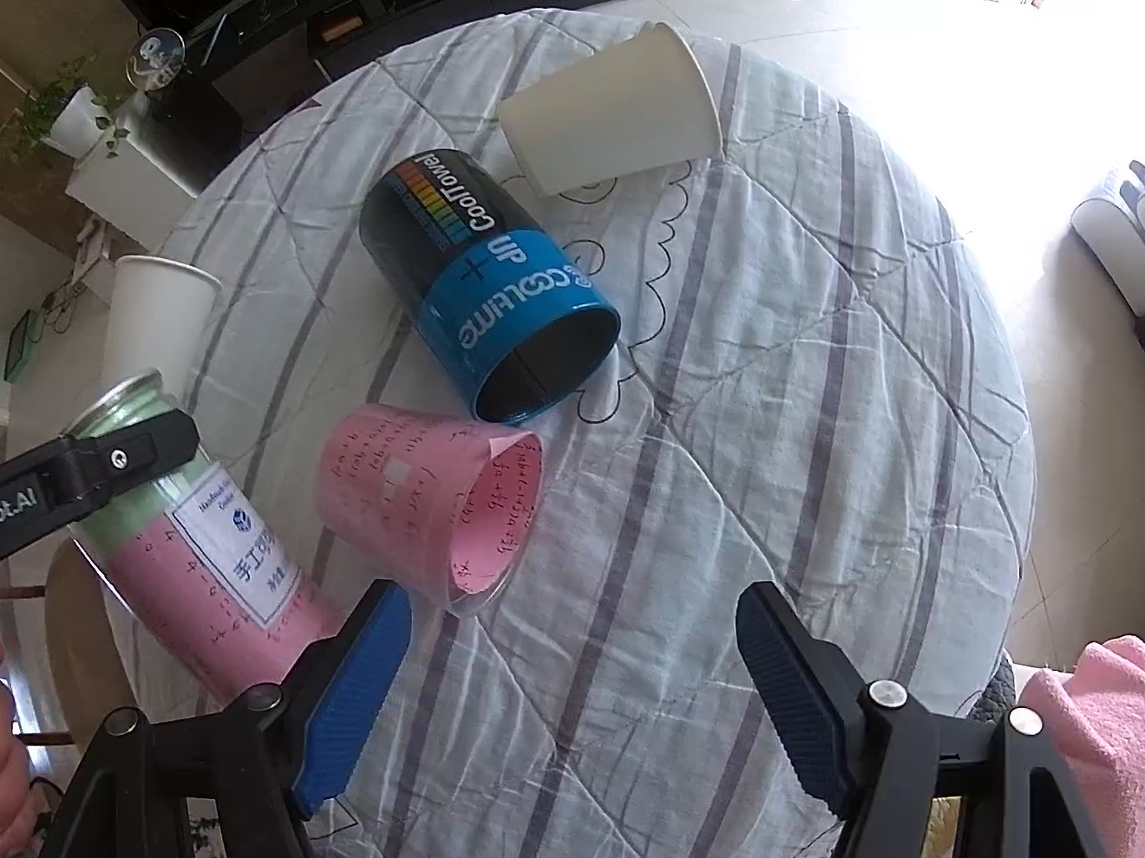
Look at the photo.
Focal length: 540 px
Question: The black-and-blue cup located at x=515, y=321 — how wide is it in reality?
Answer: 2.3 inches.

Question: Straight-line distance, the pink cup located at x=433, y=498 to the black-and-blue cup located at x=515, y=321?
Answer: 2.4 inches.

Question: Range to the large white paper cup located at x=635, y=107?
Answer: 7.3 inches.

